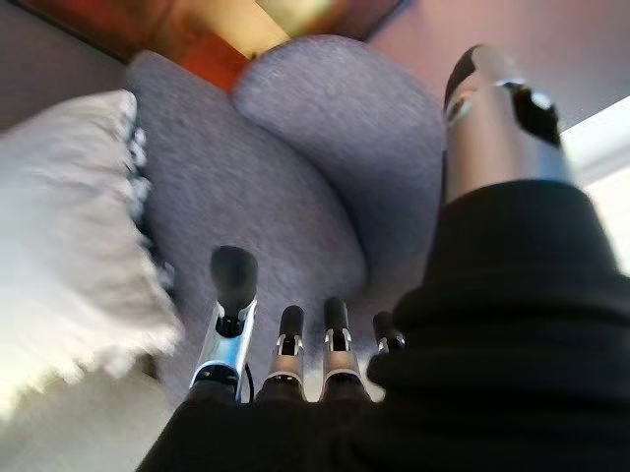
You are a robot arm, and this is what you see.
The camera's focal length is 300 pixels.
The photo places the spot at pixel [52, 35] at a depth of 848 mm.
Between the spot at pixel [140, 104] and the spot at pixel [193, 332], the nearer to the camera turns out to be the spot at pixel [193, 332].
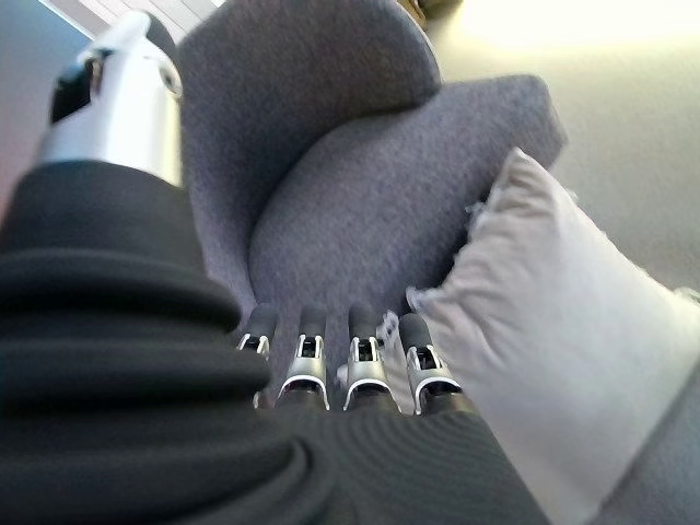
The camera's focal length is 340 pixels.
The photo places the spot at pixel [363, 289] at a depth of 493 mm.
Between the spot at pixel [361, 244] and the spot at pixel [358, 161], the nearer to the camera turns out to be the spot at pixel [361, 244].
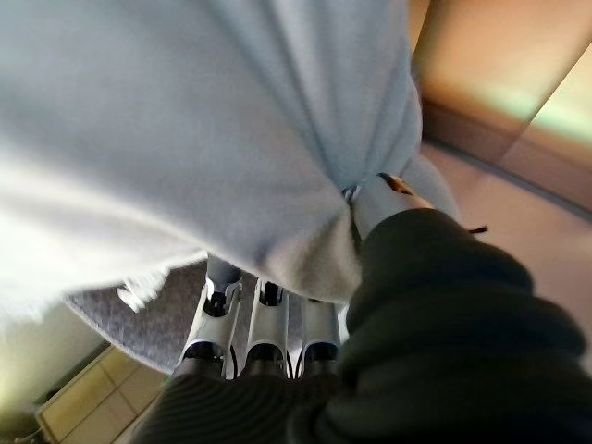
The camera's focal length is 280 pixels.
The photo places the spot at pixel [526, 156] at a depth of 1011 mm.
